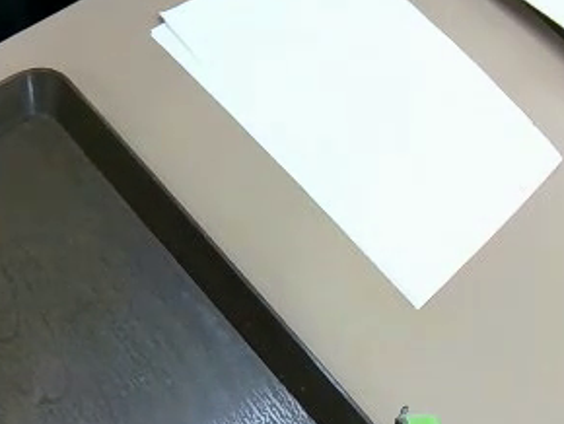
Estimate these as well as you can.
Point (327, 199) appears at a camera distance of 507 mm.
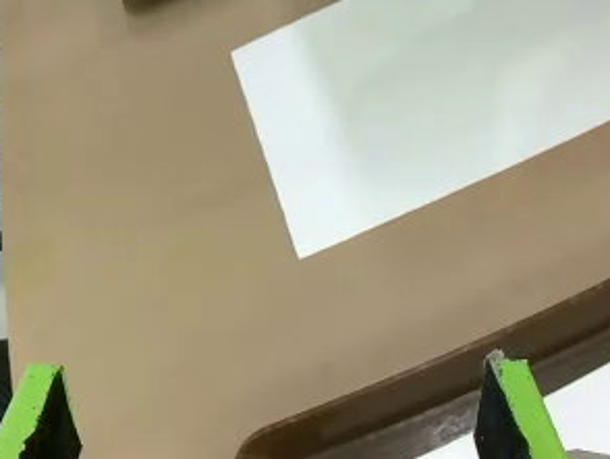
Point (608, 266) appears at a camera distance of 440 mm.
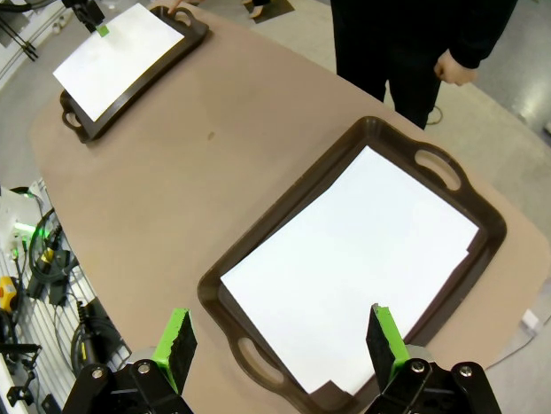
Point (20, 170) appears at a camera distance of 2080 mm.
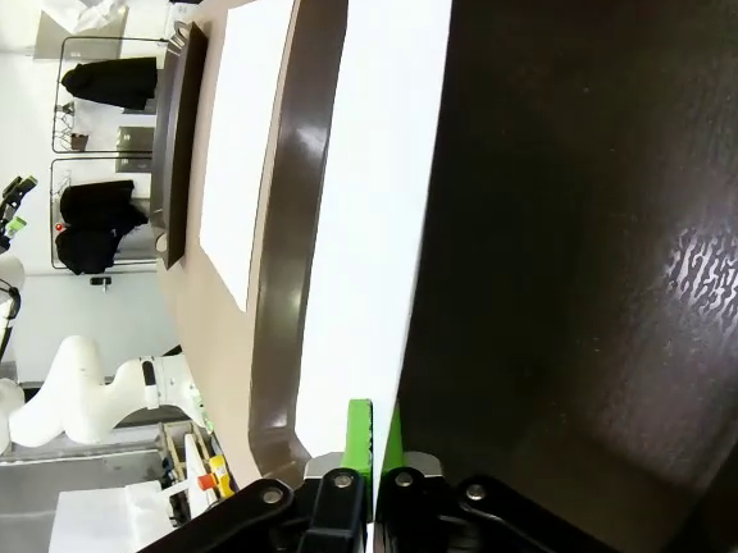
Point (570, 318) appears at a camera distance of 146 mm.
